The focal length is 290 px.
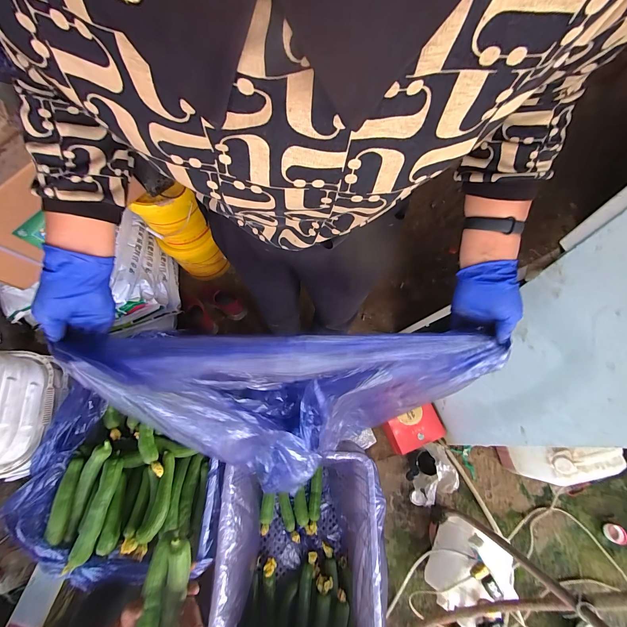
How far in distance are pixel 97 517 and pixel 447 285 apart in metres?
1.430

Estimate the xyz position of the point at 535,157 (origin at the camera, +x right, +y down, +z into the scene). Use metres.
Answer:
(0.246, -0.173, 0.324)

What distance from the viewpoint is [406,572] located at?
97.7 centimetres

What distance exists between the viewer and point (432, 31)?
0.432 ft

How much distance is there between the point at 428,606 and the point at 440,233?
1.462m

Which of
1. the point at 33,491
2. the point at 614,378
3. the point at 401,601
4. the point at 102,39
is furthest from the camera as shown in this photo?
the point at 401,601

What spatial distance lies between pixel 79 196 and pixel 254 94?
0.284 meters

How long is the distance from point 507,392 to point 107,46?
87.0 cm

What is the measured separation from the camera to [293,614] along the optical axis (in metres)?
0.874

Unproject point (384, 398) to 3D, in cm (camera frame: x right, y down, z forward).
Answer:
(13.4, 16.0, 55.3)

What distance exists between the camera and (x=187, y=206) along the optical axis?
3.307ft

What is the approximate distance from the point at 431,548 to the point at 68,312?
1.223 meters

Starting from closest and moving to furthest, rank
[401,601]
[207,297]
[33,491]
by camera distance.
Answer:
1. [33,491]
2. [401,601]
3. [207,297]

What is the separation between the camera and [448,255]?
1.411m

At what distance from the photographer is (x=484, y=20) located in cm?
13.5

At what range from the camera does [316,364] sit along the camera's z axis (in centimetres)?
41.2

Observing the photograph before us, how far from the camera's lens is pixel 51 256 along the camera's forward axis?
1.105ft

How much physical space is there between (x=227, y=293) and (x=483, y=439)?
42.60 inches

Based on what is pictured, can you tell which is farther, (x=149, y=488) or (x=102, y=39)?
(x=149, y=488)

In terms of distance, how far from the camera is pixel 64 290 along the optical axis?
1.142ft

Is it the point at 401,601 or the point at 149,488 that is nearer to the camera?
the point at 149,488

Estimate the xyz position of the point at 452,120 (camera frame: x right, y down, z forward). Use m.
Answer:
(0.084, -0.116, 0.176)

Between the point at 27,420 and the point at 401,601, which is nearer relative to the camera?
the point at 27,420
